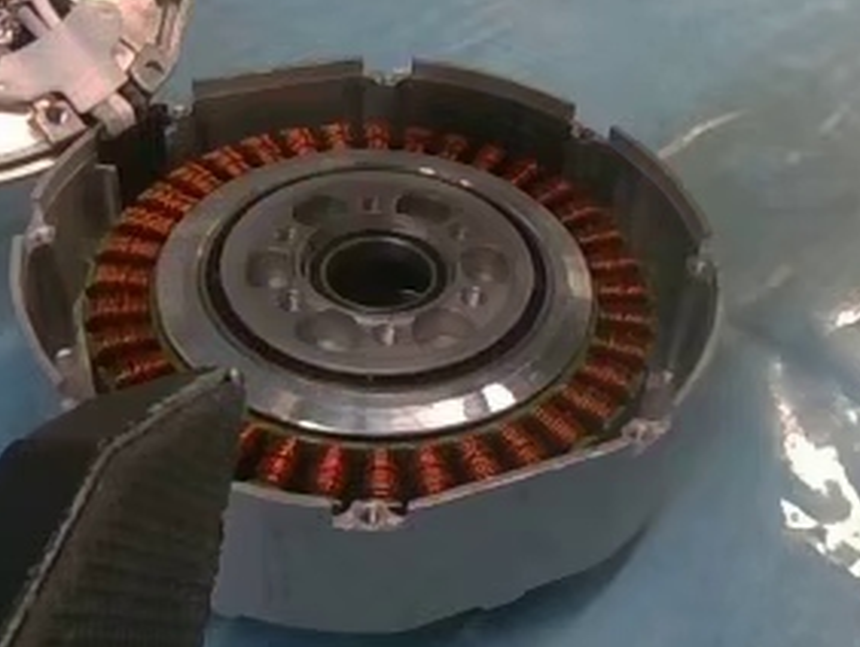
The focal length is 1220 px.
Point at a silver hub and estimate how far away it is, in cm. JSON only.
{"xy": [382, 273], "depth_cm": 17.4}
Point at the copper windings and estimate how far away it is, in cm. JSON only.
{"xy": [617, 343], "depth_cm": 16.6}
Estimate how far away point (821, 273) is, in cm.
24.0
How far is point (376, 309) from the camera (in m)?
0.163
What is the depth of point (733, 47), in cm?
30.7
